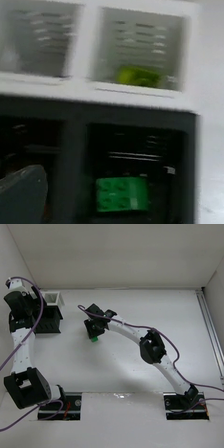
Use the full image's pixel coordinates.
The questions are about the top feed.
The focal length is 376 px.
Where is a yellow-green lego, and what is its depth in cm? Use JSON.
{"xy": [139, 76], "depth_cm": 39.7}
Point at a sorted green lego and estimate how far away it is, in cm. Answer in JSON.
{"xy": [121, 193], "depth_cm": 34.9}
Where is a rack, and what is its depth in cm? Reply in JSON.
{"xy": [191, 175], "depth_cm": 27.5}
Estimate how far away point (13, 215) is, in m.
0.122
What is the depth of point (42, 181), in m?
0.152
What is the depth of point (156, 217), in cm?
36.5
